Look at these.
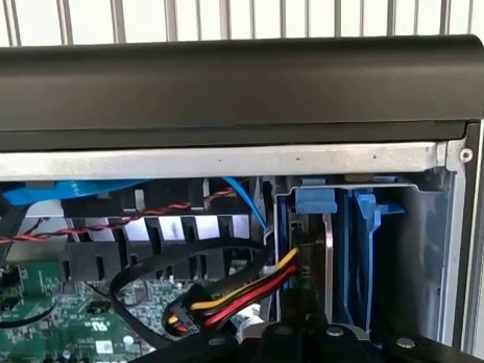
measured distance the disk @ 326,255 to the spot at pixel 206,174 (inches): 2.6
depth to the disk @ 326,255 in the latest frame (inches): 7.0
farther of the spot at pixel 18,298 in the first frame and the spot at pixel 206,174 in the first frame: spot at pixel 18,298 in the first frame
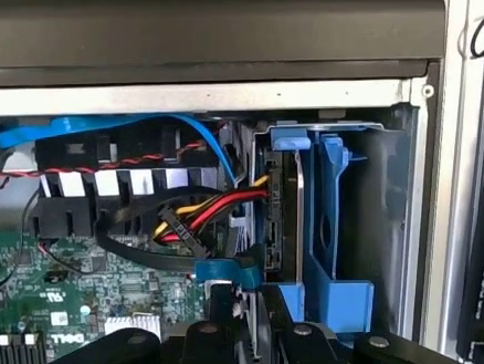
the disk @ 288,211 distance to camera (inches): 8.2
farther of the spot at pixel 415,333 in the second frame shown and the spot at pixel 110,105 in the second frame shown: spot at pixel 415,333 in the second frame shown
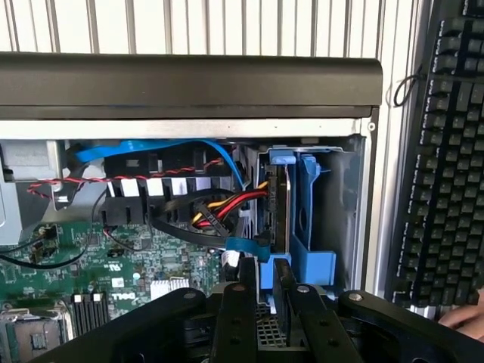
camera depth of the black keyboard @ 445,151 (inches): 13.7
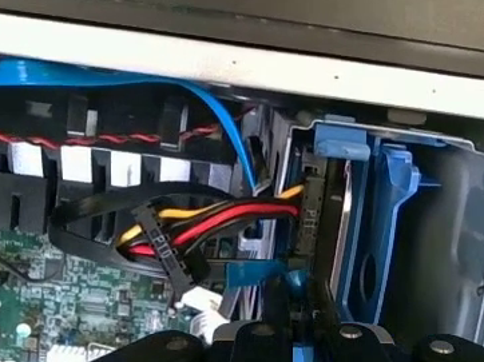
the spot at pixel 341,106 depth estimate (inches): 6.5
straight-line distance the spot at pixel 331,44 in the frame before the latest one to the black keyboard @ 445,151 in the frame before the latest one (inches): 7.3
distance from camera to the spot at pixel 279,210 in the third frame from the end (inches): 8.0
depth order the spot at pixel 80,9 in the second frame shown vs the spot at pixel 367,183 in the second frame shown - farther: spot at pixel 367,183 in the second frame shown
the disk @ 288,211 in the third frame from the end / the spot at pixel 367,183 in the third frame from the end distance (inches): 2.5
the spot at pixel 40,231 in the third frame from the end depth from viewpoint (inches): 10.1
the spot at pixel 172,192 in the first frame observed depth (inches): 8.8
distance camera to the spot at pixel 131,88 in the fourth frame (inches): 8.2
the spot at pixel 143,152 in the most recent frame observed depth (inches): 8.4
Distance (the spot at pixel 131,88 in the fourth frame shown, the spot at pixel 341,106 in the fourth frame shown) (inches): 3.5
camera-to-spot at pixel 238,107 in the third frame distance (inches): 7.0
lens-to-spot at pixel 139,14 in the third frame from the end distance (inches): 6.5
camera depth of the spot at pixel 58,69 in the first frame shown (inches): 5.9
